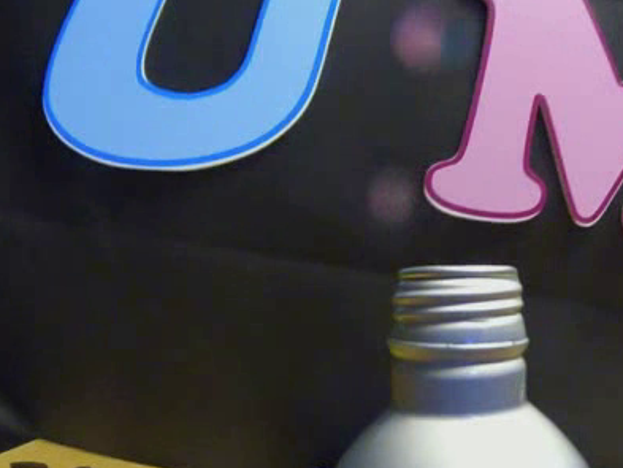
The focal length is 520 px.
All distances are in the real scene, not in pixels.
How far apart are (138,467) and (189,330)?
177 millimetres

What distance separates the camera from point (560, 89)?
430 millimetres

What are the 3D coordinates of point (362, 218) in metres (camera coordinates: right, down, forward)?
(0.044, -0.016, 0.446)

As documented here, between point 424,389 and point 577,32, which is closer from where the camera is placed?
point 424,389

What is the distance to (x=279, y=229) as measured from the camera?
1.483 ft

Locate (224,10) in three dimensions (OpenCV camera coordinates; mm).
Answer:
(-101, -246, 453)

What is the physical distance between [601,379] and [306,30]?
1.611ft

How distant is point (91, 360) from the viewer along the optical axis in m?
0.470

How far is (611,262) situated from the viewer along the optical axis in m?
0.432

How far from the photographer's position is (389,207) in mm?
445

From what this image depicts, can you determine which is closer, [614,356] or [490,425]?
[490,425]

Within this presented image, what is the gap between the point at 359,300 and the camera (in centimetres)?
44.6

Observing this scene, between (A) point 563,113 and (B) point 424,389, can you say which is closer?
(B) point 424,389

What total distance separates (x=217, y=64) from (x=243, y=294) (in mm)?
240

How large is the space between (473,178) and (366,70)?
15.1 cm

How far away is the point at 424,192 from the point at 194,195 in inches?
8.19

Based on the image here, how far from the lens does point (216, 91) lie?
44.8 cm

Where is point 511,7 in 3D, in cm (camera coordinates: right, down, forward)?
(17.8, -26.5, 43.5)

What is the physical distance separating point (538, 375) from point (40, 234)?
533 millimetres

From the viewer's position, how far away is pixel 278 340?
1.482ft

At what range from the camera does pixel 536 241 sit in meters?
0.436
